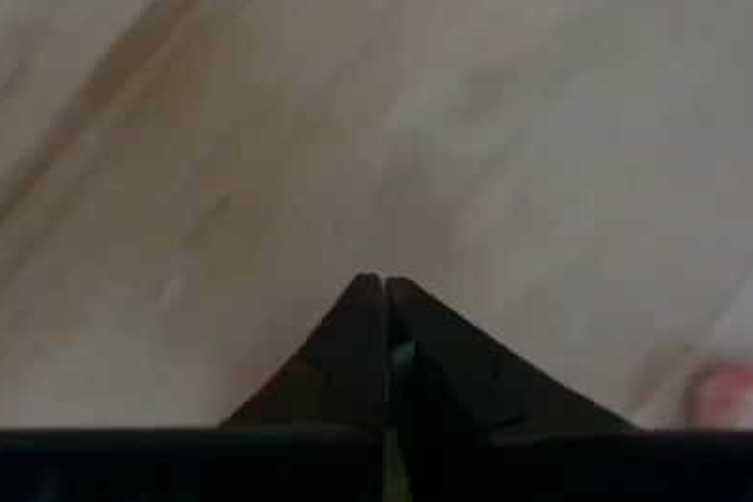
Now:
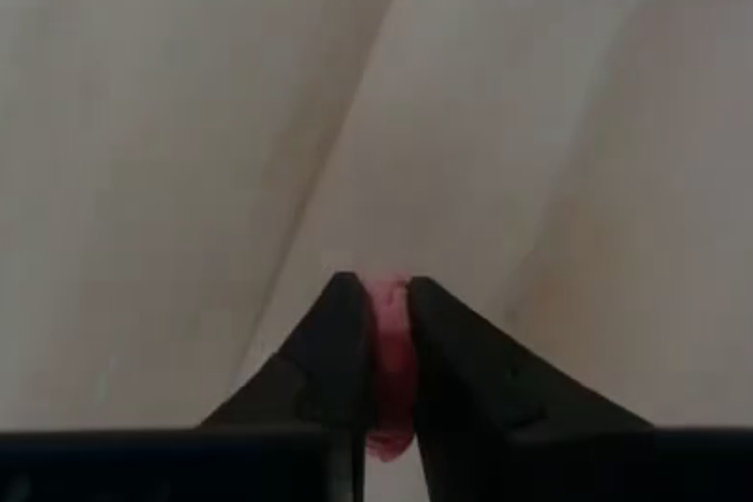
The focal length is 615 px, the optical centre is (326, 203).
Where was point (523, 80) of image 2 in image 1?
out of view
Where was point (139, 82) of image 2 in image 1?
[703, 42]
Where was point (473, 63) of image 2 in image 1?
out of view
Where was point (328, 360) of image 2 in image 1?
on the gripper
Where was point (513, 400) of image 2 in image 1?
on the gripper
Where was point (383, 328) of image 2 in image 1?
on the gripper
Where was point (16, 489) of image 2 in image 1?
on the gripper
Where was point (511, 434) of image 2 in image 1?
on the gripper
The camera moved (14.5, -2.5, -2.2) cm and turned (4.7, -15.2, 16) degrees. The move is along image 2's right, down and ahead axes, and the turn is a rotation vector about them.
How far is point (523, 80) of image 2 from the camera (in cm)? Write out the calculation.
Same point in image 1: out of view, so can't triangulate
Depth by eye: about 13.2 cm
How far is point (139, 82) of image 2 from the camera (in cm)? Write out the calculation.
Same point in image 1: (703, 42)
Lens distortion: small
With the camera's turn undone = (703, 42) rotated by (-4.7, 15.2, -16) degrees = (889, -76)
Shift in x = 889 - 139 = 750 px
Pixels from centre = 889 - 326 = 563 px
Depth = (focal length * move right - pixels from centre * move ahead) / shift = (615 * 14.5 - 563 * (-2.2)) / 750 = (8917.5 - (-1238.6)) / 750 = 10156.1 / 750 = 13.5 cm
